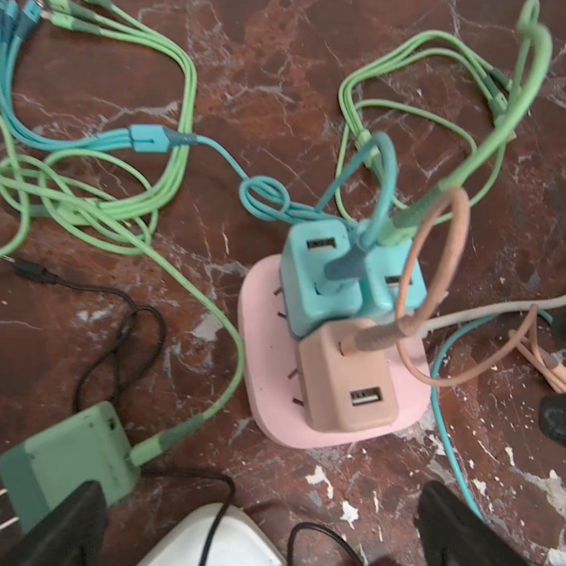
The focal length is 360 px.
Suppose the photo is turned upside down. Does the pink socket block @ [272, 382] end up nearer the top than the teal plug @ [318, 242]?
yes
Sliding a ruler held flat across the picture from its bottom edge upward, which of the pink socket block @ [272, 382] or the teal plug does the ruler reach first?
the pink socket block
